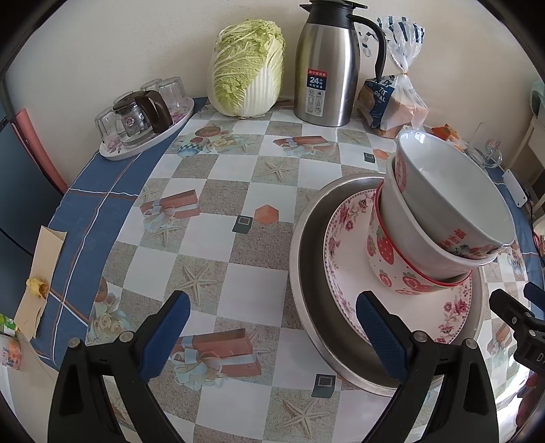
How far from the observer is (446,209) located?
77mm

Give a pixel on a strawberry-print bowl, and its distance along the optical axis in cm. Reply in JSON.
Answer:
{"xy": [391, 269], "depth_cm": 13.9}

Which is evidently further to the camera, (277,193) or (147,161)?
(147,161)

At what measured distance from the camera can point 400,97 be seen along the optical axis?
0.267m

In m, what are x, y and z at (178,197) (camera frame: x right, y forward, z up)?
(-0.136, 0.281, 0.054)

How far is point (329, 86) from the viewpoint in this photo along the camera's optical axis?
29.7cm

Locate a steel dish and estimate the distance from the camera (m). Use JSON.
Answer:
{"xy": [303, 272], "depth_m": 0.158}

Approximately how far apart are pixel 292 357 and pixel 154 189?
0.304 metres

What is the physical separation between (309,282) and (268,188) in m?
0.165

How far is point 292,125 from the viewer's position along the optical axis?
372 mm

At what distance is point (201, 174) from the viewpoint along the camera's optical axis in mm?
303

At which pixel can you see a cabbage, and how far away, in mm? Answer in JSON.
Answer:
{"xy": [248, 68], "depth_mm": 270}

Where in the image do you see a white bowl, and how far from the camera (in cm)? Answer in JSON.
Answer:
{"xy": [412, 231], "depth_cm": 10.5}

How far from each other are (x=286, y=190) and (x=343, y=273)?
5.67 inches

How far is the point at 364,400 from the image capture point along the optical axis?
0.477ft

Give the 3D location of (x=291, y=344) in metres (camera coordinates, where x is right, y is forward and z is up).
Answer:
(0.019, 0.184, -0.107)

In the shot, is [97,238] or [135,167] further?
[135,167]

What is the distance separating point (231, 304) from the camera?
20.5 cm

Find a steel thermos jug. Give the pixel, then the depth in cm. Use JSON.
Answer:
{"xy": [327, 68], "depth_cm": 27.0}

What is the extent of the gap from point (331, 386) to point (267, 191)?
0.817 ft

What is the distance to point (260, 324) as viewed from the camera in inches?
7.65

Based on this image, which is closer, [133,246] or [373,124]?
[133,246]

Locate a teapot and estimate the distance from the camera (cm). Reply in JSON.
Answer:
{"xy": [142, 115], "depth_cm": 32.9}
